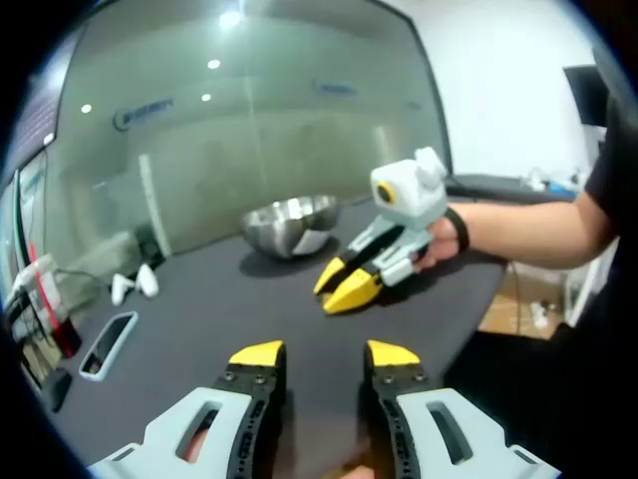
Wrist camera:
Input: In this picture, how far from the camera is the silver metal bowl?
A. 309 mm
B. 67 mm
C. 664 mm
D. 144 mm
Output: A.
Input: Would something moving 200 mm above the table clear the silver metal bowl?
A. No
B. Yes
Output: B.
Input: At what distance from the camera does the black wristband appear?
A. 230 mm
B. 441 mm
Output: A.
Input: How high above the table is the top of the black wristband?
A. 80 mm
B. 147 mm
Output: A.
